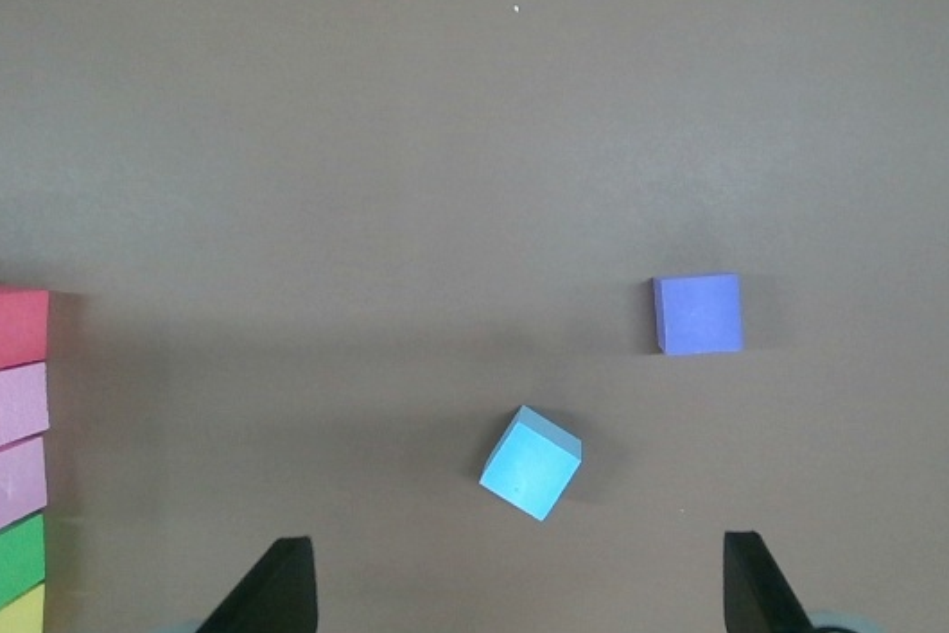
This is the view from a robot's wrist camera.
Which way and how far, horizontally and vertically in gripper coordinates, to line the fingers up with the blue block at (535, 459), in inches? Go 0.4 in to the left and 4.5 in down.
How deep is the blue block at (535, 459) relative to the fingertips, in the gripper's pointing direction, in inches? Still 14.6 in.
